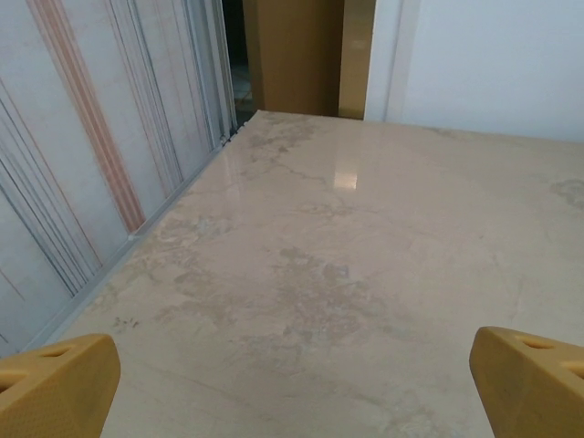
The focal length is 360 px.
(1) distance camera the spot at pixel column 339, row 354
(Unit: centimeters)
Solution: around 28.3cm
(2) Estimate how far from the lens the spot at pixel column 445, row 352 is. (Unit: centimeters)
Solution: around 28.1cm
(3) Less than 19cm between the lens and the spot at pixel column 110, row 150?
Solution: no
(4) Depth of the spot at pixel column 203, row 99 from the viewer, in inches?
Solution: around 23.0in
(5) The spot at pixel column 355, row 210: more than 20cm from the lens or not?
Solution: yes
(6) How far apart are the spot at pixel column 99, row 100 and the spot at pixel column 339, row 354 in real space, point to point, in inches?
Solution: around 14.1in
